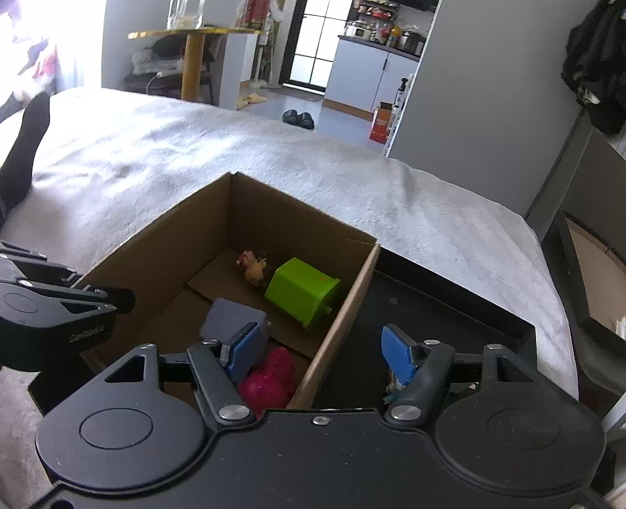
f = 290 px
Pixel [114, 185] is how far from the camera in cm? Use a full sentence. The camera is separated from pixel [114, 185] by 35.9 centimetres.
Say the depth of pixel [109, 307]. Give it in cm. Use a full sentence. The depth of pixel [109, 307] is 11.8 centimetres.
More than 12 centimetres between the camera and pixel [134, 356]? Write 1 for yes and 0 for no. 0
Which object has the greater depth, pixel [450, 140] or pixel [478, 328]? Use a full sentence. Comparing pixel [478, 328] and pixel [450, 140], the more distant object is pixel [450, 140].
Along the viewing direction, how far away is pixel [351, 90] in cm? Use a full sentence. The distance between the camera and pixel [351, 90] comes out to 234.6 centimetres.
